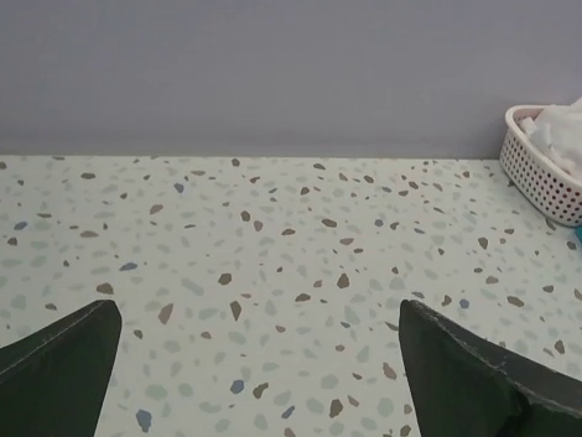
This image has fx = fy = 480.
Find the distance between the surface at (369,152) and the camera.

81.8 centimetres

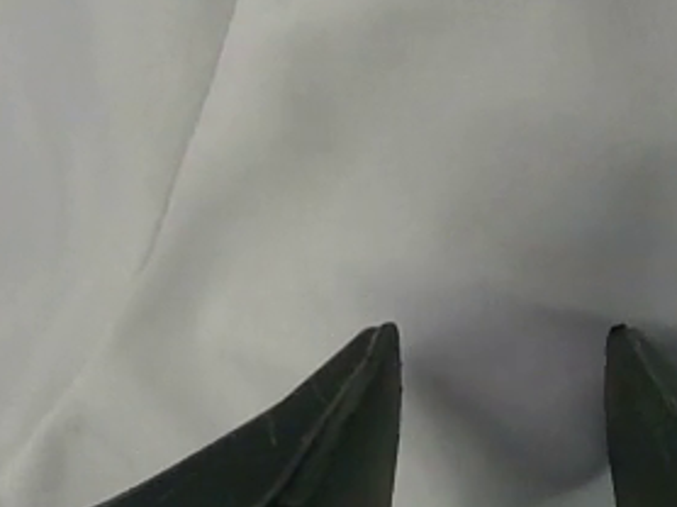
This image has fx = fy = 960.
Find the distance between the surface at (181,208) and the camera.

18.5 centimetres

